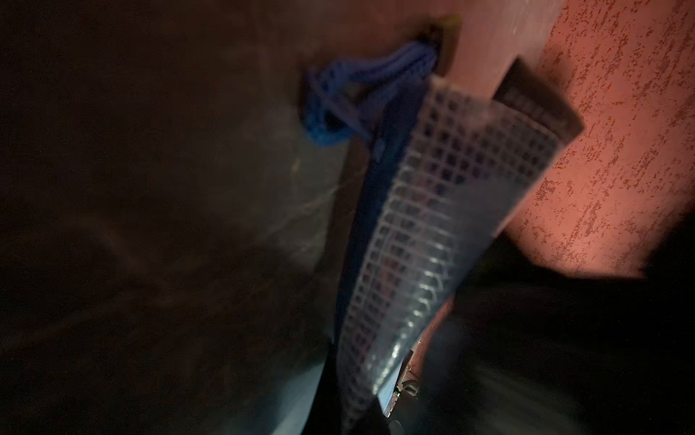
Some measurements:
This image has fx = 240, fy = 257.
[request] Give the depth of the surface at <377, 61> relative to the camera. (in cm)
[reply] roughly 4.7 cm
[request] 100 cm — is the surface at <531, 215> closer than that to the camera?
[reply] yes
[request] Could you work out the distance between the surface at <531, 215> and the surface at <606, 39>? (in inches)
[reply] roughly 12.0 in
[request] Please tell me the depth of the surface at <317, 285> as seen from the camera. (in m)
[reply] roughly 0.063 m
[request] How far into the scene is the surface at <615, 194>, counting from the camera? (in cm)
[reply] roughly 44.3 cm
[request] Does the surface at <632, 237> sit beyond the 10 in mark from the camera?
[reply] yes
